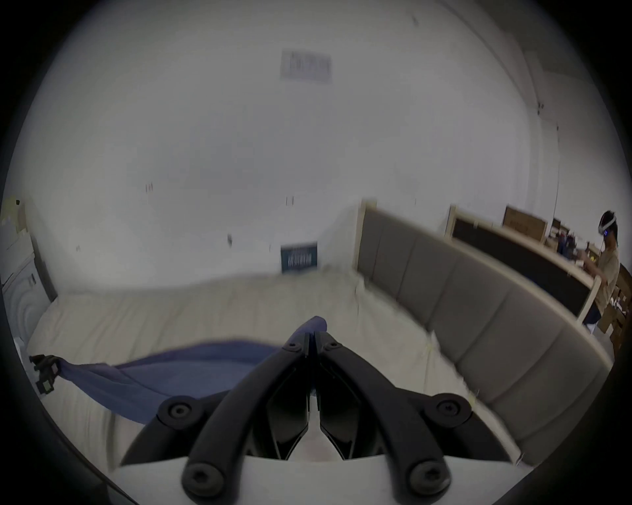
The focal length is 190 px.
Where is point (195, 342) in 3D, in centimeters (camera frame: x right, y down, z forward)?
(-35.5, 26.3, 43.7)

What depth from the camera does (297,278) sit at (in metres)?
0.78

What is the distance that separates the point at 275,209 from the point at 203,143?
0.41 meters

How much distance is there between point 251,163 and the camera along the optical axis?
2.110 ft

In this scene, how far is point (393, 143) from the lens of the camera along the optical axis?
769 mm

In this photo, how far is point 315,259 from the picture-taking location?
2.953 feet

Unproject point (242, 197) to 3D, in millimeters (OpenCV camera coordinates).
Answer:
(-292, -220, 688)

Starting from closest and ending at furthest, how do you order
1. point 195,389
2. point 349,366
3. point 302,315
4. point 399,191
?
1. point 349,366
2. point 195,389
3. point 302,315
4. point 399,191

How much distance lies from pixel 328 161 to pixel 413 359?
768mm

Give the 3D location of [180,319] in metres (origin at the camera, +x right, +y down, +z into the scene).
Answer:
(-0.466, 0.230, 0.506)

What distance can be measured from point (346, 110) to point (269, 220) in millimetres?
590

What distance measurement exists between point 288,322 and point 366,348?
0.811 ft

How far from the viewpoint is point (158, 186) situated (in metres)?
0.54

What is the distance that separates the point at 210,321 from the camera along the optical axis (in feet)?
1.71

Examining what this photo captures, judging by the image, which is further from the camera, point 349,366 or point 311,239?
point 311,239

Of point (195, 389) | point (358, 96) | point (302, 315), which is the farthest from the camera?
point (358, 96)

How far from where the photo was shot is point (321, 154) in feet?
2.32

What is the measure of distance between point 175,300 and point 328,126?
0.94 metres

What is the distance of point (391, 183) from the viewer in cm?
85.6

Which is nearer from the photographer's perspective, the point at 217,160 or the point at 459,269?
the point at 459,269

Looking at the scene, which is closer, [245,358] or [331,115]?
[245,358]

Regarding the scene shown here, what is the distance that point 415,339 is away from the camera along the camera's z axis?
0.43m

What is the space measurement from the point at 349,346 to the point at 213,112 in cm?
92.1
